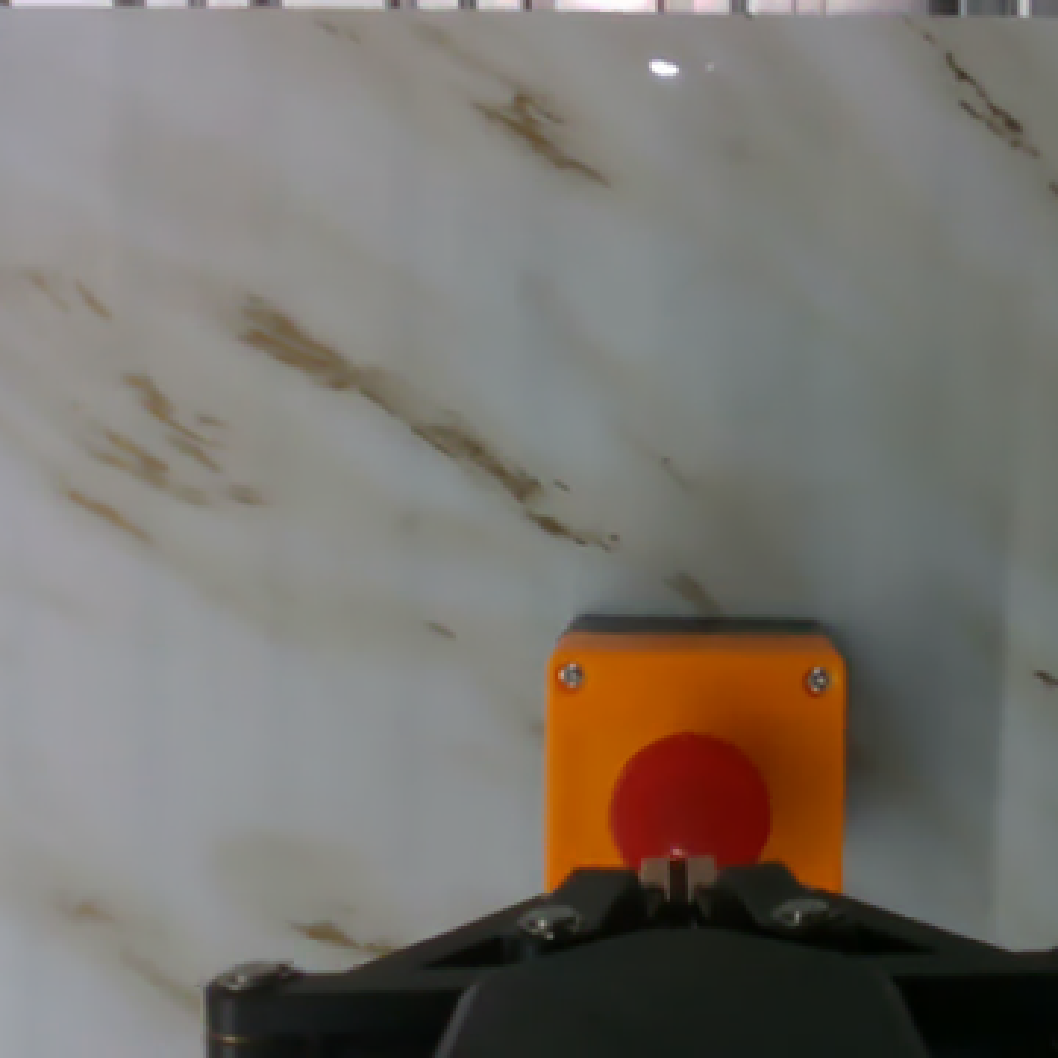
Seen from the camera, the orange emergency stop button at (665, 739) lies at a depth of 31.9 cm.
